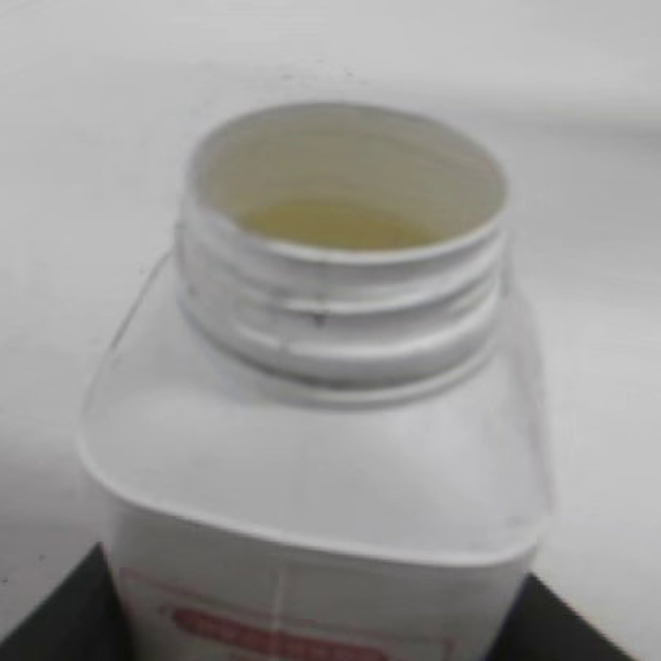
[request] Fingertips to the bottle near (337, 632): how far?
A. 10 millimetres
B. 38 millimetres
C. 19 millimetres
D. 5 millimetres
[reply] B
